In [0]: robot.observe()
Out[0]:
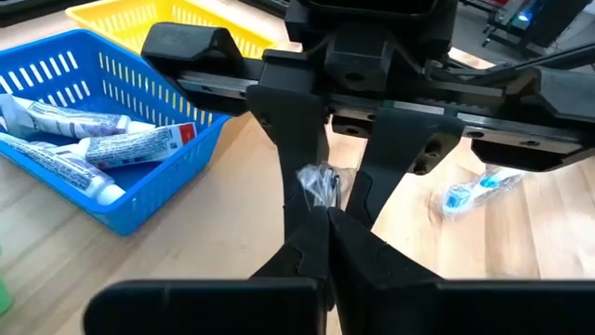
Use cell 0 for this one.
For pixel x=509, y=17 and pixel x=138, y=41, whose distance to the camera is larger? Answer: pixel x=509, y=17
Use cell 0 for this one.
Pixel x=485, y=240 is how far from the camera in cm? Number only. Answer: 27.6
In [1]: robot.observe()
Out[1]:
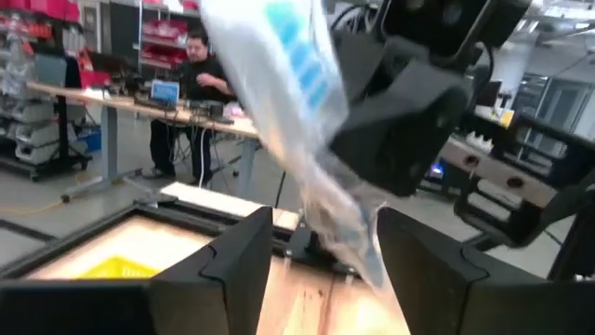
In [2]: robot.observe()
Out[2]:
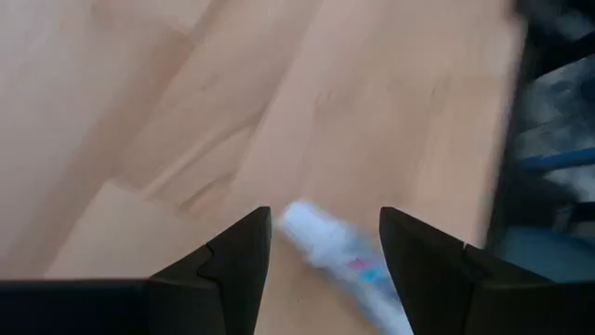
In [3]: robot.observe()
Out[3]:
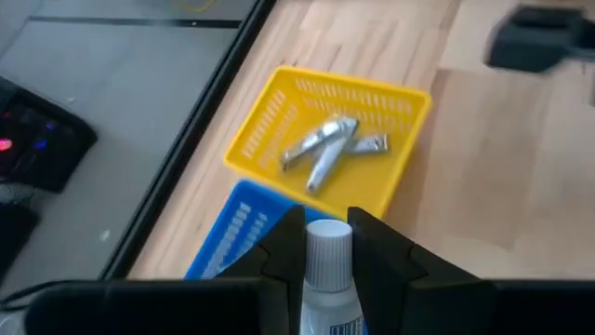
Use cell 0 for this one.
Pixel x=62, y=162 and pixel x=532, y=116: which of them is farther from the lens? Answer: pixel x=62, y=162
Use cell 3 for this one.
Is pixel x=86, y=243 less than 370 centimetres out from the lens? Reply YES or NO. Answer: YES
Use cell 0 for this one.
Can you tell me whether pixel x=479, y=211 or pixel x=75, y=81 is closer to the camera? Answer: pixel x=75, y=81
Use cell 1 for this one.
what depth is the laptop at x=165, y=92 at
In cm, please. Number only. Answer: 215.1
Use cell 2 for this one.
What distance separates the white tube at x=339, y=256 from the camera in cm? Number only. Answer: 14.7
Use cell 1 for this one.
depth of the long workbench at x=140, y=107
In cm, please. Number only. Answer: 194.0
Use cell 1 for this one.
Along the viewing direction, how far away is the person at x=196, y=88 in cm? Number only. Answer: 222.6
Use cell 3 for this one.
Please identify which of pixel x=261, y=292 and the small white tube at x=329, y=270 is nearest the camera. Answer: pixel x=261, y=292
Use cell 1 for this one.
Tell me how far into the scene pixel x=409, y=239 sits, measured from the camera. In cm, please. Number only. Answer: 8.1
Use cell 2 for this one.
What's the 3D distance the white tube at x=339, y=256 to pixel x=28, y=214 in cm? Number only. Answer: 13.4
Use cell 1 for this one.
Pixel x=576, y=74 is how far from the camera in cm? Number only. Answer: 373.7
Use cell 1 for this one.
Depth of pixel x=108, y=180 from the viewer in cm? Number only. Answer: 254.3
